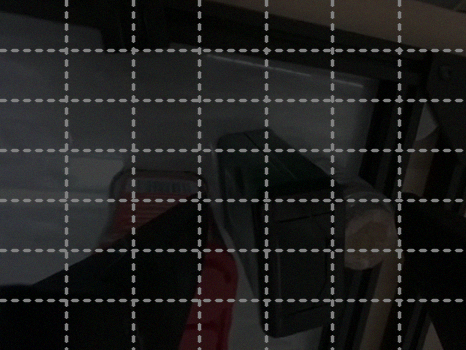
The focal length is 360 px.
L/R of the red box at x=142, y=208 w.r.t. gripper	left
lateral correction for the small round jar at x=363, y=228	right
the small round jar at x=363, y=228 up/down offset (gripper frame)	down: 2.8 centimetres
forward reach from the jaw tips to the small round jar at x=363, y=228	3.6 centimetres
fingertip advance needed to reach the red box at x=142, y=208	2.6 centimetres
